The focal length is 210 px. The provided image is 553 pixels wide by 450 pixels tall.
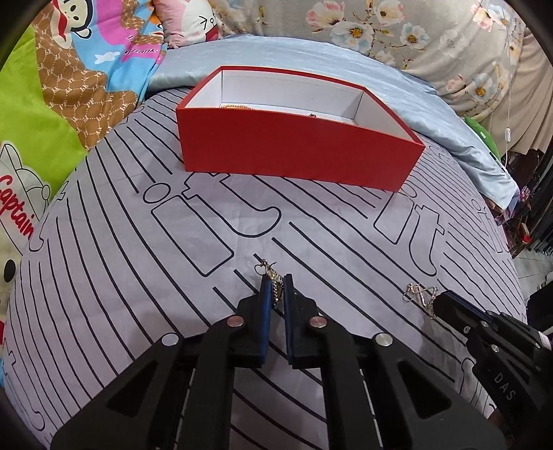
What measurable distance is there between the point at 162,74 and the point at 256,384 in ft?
1.575

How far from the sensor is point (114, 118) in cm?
25.4

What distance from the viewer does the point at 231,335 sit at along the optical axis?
0.070m

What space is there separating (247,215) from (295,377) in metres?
0.119

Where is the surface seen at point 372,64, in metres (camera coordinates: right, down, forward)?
(0.441, -0.740, 0.705)

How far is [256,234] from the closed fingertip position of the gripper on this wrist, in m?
0.039

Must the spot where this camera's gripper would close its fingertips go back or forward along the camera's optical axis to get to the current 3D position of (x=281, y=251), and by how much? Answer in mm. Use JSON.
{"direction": "forward", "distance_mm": 19}

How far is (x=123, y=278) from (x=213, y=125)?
13.1 cm

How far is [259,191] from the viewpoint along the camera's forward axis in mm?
180

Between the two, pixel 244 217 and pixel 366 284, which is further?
pixel 244 217

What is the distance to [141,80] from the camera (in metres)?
0.277

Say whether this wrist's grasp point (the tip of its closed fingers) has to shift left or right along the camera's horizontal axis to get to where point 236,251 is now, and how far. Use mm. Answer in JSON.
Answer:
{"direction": "left", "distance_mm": 28}

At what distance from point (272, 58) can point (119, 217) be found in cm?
52.0

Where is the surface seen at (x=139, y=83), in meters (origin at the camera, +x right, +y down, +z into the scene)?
(-0.262, -0.269, 0.276)

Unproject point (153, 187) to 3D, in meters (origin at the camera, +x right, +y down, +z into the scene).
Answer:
(-0.111, -0.034, 0.167)

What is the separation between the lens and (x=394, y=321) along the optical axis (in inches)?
4.98

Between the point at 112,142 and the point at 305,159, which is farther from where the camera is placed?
the point at 112,142

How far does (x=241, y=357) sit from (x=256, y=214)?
0.115 meters

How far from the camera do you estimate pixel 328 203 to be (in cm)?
18.2

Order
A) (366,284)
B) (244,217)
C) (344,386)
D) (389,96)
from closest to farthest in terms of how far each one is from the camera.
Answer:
1. (344,386)
2. (366,284)
3. (244,217)
4. (389,96)

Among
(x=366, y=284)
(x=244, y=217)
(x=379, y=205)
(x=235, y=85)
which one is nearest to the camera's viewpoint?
(x=366, y=284)

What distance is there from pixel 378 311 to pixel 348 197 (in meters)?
0.106

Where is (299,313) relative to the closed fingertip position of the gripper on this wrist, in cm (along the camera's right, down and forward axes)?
(1.0, 0.4, -4.4)

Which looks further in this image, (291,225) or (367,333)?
(291,225)

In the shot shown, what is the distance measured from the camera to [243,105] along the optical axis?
28.8 centimetres

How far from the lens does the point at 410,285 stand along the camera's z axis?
0.145 metres

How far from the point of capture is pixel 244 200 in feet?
0.562
